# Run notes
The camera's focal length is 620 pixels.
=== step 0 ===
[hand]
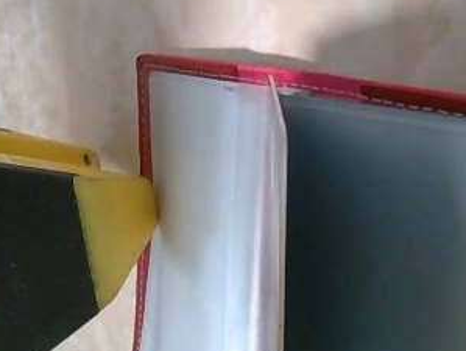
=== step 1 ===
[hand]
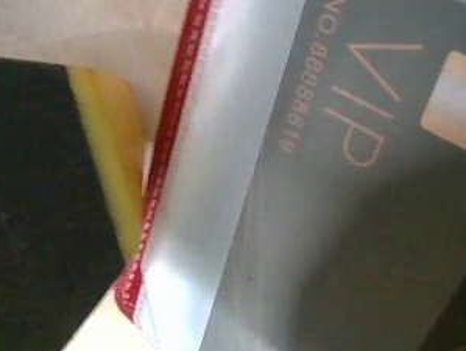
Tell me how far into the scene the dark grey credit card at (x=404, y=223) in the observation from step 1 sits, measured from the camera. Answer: 8.4 cm
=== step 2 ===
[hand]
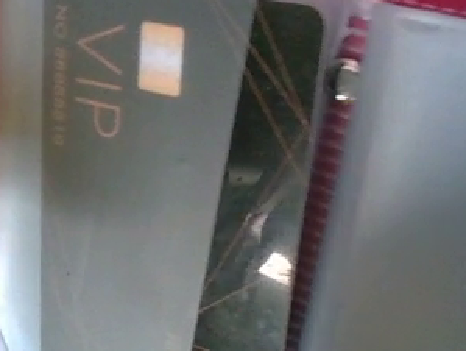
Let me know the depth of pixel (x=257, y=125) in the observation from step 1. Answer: 9.8 cm
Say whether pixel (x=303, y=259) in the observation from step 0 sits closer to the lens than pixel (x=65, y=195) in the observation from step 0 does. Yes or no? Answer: yes
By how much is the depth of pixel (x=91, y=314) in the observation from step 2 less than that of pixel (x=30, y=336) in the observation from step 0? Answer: 2.6 cm
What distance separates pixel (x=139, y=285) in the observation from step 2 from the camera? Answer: 11.5 cm
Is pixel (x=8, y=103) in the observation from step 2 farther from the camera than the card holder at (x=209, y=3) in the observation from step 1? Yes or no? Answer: yes
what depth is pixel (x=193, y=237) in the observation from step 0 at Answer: 16.0 cm
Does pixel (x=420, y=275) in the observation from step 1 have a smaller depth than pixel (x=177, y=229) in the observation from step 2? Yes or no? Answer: yes
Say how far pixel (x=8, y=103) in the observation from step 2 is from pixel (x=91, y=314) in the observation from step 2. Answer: 4.4 cm
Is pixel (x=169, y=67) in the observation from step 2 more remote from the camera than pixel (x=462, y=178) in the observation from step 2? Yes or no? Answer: yes
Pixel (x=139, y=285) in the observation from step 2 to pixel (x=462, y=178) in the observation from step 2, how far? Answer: 6.2 cm
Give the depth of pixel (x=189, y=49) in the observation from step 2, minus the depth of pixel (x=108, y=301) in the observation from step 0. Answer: -5.8 cm
